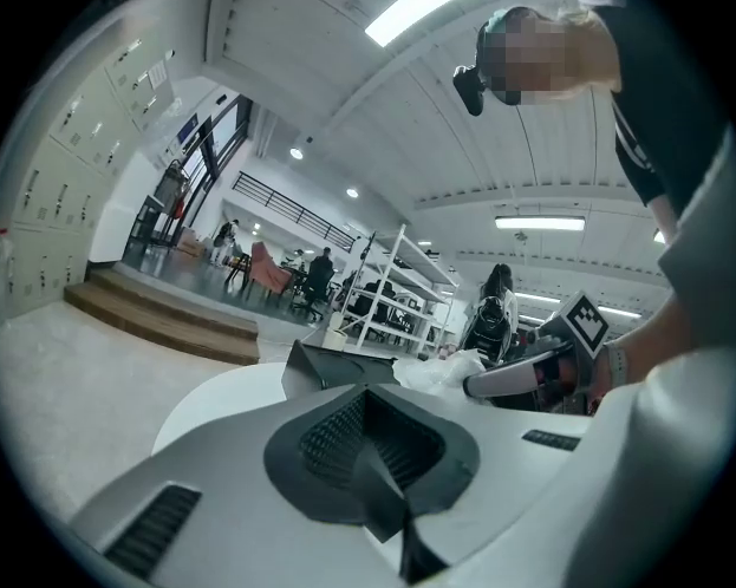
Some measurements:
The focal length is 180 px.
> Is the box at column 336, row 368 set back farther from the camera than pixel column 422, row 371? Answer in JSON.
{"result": true}
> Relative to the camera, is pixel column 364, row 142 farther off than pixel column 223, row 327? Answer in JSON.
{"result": true}
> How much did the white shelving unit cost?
Can't tell from the photo.
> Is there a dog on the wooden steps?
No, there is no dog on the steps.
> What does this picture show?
It is a fisheye view of a large indoor workspace with lockers, wooden steps, white shelving and people, with a gripper in the foreground and a person with a blurred face leaning in at the upper right.
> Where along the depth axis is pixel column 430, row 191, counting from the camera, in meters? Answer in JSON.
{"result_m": 2.6}
